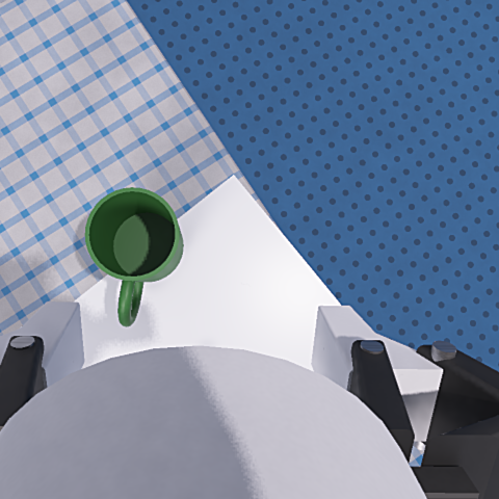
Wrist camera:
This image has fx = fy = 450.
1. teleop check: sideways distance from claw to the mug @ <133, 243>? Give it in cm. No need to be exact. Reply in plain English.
Best guess: 6 cm to the left.
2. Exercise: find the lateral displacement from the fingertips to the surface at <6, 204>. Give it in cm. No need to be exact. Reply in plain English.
Estimate: 18 cm to the left.
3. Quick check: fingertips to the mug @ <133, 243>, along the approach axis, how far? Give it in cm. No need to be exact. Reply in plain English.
It's 29 cm.
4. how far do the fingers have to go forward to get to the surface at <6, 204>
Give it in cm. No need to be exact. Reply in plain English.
Something like 31 cm.
